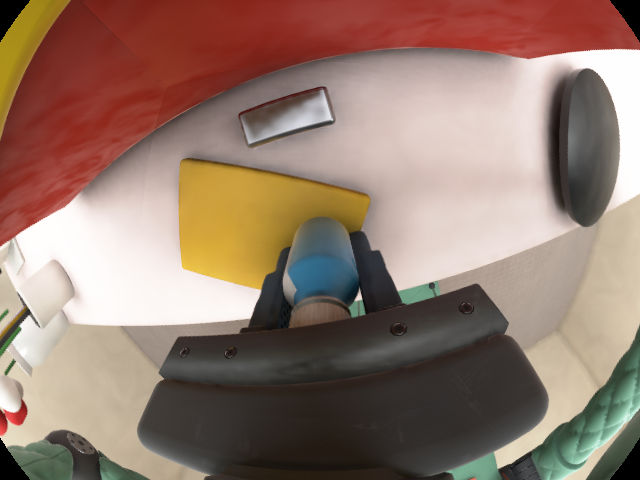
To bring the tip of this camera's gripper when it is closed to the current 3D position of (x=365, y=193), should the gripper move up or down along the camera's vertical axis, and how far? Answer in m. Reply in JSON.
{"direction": "up", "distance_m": 0.038}

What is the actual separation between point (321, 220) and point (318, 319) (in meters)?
0.072

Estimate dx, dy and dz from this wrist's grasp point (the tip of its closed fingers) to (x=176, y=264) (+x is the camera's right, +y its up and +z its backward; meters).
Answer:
(-0.132, -0.014, -0.022)

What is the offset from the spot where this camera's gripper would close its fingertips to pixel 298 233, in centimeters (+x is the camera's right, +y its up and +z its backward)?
(-1.6, 1.2, 2.2)

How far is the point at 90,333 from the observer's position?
104.1cm

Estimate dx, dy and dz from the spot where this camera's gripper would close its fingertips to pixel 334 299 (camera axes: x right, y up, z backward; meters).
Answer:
(0.002, -0.014, 0.072)

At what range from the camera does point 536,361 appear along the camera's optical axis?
1340 mm

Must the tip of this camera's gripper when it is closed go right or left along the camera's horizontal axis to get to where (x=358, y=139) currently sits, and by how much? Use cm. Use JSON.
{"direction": "right", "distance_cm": 2.1}

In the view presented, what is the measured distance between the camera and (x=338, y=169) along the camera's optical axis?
140 mm

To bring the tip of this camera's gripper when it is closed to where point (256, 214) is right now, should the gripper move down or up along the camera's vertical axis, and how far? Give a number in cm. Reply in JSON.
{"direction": "up", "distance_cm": 2.4}

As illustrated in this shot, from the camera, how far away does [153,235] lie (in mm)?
162

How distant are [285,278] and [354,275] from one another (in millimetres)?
31

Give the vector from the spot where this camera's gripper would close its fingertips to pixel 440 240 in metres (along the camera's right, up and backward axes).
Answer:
(0.091, 0.008, -0.008)

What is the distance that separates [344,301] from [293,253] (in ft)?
0.114

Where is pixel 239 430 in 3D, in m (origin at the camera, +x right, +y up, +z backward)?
(-0.018, -0.043, -0.036)

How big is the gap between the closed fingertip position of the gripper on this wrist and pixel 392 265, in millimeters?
58

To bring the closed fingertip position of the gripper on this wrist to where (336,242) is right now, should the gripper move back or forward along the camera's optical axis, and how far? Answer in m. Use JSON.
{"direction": "back", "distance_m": 0.043}

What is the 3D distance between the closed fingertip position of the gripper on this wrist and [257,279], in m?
0.056

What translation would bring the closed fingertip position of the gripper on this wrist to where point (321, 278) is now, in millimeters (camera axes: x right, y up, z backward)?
(-3, -8, 62)

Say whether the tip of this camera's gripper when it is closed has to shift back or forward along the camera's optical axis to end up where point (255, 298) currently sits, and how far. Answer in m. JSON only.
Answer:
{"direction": "forward", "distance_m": 0.035}
